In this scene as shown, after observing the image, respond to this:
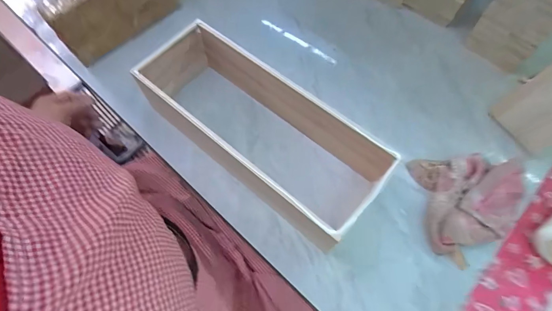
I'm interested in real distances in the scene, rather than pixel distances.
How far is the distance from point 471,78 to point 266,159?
33.8 centimetres

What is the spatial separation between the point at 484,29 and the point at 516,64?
0.234ft

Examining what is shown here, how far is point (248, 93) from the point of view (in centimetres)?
49.6

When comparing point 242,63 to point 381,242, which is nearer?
point 381,242

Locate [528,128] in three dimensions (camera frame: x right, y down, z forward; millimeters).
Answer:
(347, -37, 447)

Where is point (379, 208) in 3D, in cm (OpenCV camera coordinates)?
(13.5, 7.0, 41.3)

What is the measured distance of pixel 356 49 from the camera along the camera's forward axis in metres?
0.540

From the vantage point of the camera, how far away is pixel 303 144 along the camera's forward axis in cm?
46.2

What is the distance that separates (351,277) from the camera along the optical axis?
1.267ft

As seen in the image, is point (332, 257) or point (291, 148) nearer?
point (332, 257)

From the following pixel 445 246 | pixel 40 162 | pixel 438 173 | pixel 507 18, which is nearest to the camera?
pixel 40 162

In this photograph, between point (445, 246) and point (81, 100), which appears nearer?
point (445, 246)

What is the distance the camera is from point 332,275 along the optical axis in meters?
0.389

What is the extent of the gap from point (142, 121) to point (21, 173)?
30.2 cm

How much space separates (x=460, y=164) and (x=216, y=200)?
1.080 feet

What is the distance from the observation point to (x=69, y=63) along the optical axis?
0.528 metres

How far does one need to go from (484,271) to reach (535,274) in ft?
0.217

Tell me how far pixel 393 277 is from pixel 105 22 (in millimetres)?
561

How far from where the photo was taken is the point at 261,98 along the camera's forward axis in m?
0.485

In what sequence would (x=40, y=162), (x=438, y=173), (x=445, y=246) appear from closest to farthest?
(x=40, y=162) < (x=445, y=246) < (x=438, y=173)

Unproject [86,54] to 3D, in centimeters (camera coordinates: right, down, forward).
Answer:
(-31.8, -16.8, 51.9)

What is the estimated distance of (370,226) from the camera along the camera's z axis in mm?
398

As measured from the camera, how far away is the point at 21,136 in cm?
20.6
